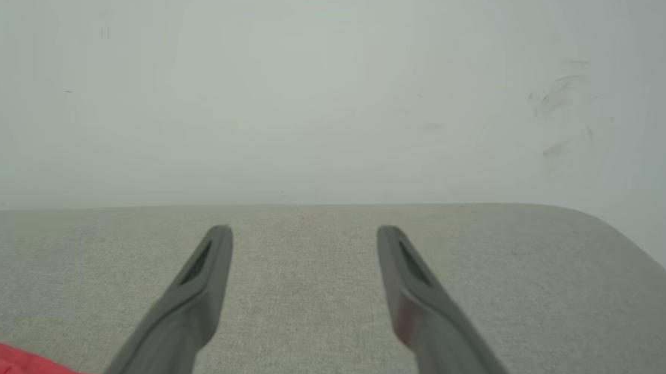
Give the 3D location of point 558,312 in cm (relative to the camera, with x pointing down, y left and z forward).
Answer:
(11.0, -19.7, 32.6)

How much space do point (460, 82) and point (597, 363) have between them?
0.457 metres

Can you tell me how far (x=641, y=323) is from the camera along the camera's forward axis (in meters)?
0.319

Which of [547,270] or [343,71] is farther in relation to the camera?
[343,71]

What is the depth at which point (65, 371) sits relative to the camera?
25.4 centimetres

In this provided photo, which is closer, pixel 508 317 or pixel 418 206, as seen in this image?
pixel 508 317

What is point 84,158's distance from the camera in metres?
0.694

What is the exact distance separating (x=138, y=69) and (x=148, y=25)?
0.074m

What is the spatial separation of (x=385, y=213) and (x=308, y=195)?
0.238 meters

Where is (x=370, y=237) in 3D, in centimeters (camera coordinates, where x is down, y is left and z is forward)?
(6.1, -4.4, 44.2)

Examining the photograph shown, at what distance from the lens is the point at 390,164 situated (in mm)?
681

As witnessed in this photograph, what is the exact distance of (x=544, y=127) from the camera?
25.44 inches

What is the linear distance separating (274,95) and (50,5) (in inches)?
15.94

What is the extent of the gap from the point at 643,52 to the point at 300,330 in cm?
66.2

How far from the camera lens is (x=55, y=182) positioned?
722mm

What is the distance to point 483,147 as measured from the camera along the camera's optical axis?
664 mm

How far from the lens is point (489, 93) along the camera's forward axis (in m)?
0.627

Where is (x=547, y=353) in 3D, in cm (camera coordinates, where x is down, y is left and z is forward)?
(13.0, -16.8, 28.8)

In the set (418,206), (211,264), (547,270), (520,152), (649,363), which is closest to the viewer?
(211,264)

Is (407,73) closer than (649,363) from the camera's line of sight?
No

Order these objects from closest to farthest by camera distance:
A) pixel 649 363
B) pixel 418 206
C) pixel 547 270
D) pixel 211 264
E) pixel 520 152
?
pixel 211 264 < pixel 649 363 < pixel 547 270 < pixel 418 206 < pixel 520 152

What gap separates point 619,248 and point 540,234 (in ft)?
0.273

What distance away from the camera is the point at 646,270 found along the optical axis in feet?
1.295
